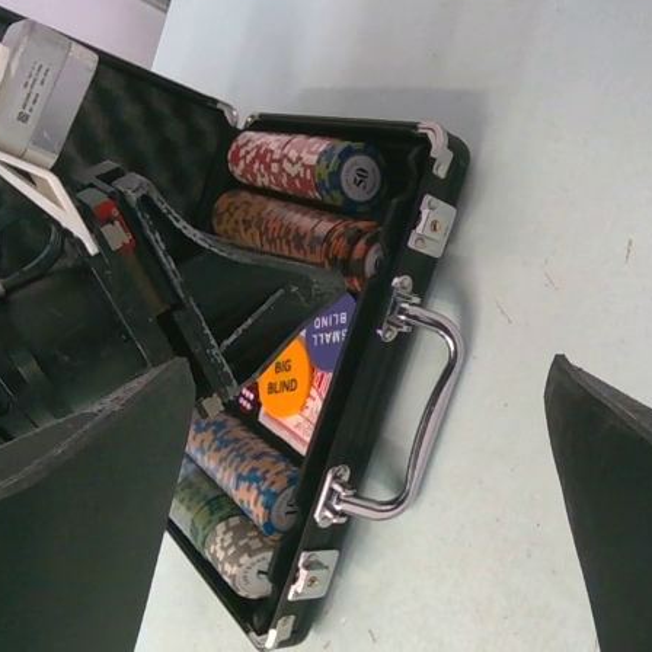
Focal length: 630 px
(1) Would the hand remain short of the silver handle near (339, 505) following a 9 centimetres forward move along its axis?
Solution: no
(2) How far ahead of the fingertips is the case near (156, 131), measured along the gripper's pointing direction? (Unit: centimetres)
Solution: 30.1 centimetres
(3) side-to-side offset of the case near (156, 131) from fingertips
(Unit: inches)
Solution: 6.1 inches left
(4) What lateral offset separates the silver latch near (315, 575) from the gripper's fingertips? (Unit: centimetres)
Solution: 2.9 centimetres left
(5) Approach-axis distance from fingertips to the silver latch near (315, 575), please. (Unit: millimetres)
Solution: 15 millimetres
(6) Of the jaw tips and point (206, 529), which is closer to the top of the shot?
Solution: the jaw tips
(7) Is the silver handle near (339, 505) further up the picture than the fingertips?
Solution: no
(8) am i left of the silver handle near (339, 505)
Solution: no
